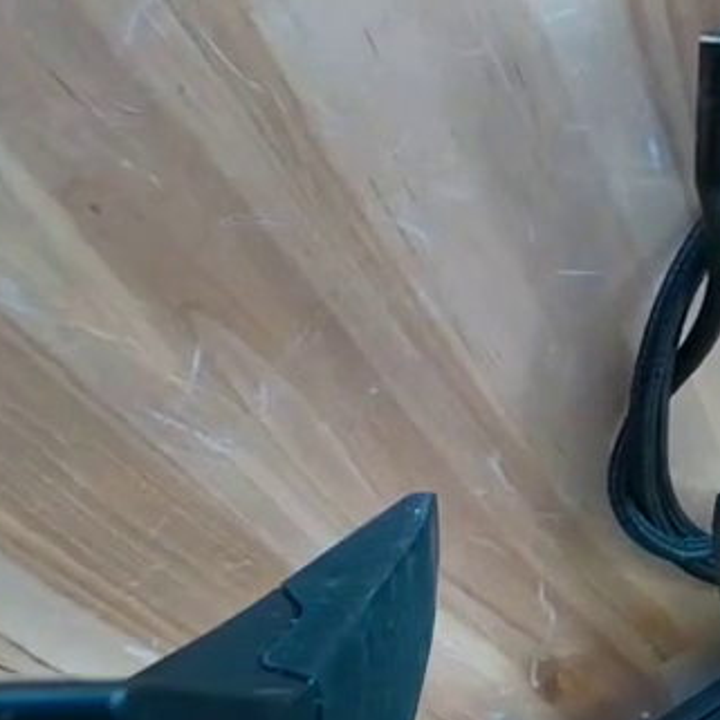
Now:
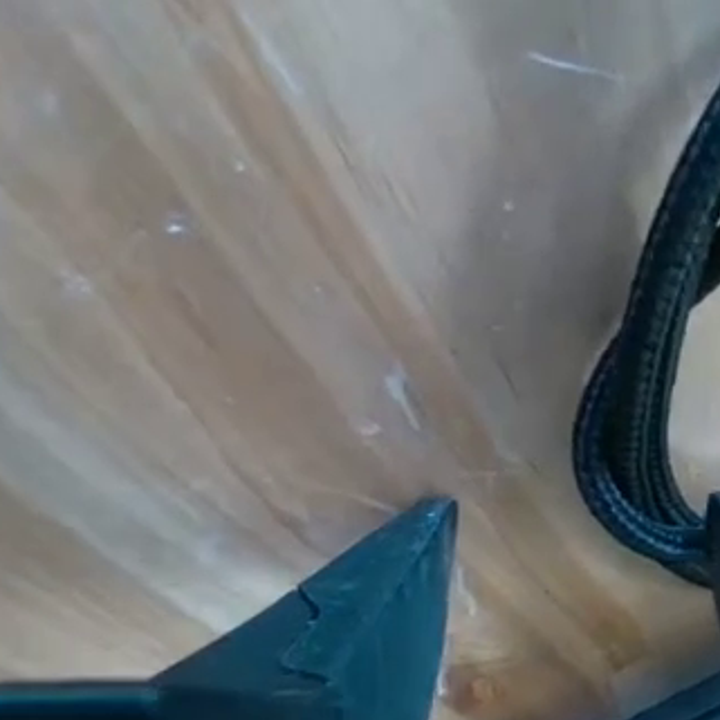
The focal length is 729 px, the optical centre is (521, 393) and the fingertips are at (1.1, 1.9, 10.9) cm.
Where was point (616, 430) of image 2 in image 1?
[635, 477]
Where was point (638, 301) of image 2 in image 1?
[635, 398]
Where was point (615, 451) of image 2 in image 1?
[636, 490]
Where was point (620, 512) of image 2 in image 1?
[645, 530]
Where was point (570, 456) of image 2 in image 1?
[608, 497]
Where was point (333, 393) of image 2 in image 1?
[458, 473]
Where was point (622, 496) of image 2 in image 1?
[645, 519]
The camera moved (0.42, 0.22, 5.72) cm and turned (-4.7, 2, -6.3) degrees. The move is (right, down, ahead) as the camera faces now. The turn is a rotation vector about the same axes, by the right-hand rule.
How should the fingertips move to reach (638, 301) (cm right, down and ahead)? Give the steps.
In image 1: (635, 398)
Lens distortion: small
With the camera's turn undone = (635, 398) rotated by (4.7, -2, 6.3) degrees = (611, 349)
Shift in y = 349 - 301 = 48 px
Pixels from centre = 349 - 393 = -44 px
Depth = (focal length · move down - pixels from centre · move ahead) / shift = (729 · 0.22 - (-44) · 5.72) / 48 = (160.38 - (-251.68)) / 48 = 412.06 / 48 = 8.6 cm
Right of the camera = (x - centre x) · depth / focal length = (638 - 521) · 8.6 / 729 = 1.4 cm
Down from the camera = (y - centre y) · depth / focal length = (301 - 393) · 8.6 / 729 = -1.1 cm
From the fingertips = (right, down, depth) - fingertips = (1.4, -1.1, 8.6) - (1.1, 1.9, 10.9) = (0.3, -3.0, -2.3) cm
Between the fingers? no
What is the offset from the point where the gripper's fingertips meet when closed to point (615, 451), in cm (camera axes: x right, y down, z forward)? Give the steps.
In image 1: (636, 490)
Lens distortion: small
With the camera's turn undone = (636, 490) rotated by (4.7, -2, 6.3) degrees = (601, 440)
Shift in x = 601 - 615 = -14 px
Pixels from centre = 601 - 521 = 80 px
Depth = (focal length · move right - pixels from centre · move ahead) / shift = (729 · 0.42 - 80 · 5.72) / (-14) = (306.18 - 457.6) / (-14) = -151.42 / (-14) = 10.8 cm
Right of the camera = (x - centre x) · depth / focal length = (615 - 521) · 10.8 / 729 = 1.4 cm
Down from the camera = (y - centre y) · depth / focal length = (451 - 393) · 10.8 / 729 = 0.9 cm
From the fingertips = (right, down, depth) - fingertips = (1.4, 0.9, 10.8) - (1.1, 1.9, 10.9) = (0.3, -1.0, -0.1) cm
Between the fingers? yes
